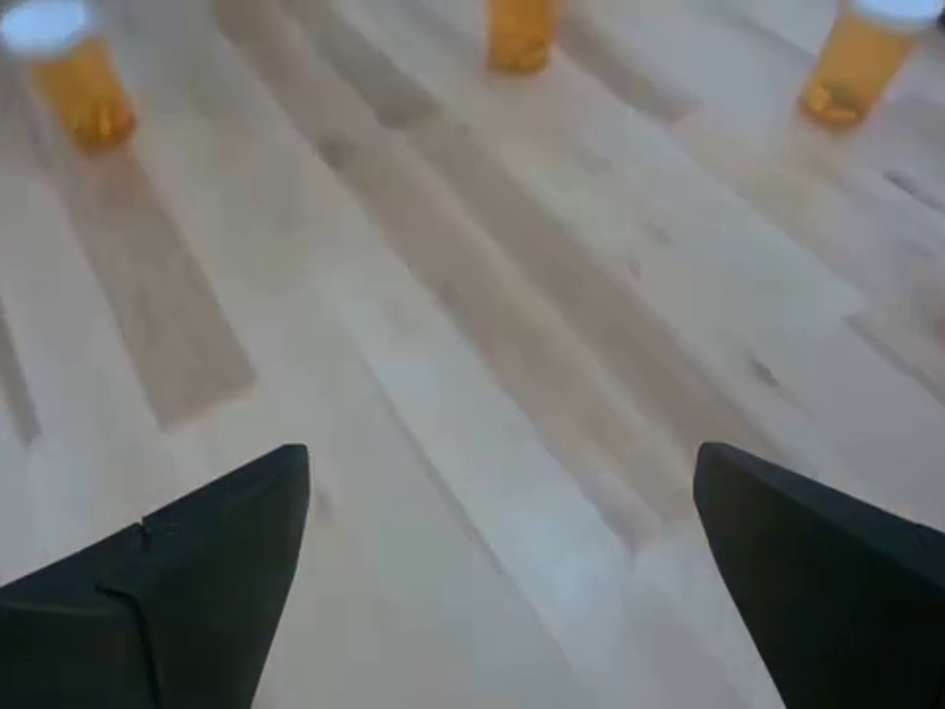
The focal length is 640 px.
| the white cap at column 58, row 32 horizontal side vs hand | left |
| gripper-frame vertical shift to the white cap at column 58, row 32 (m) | up 0.098 |
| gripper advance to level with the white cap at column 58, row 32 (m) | 0.256 |
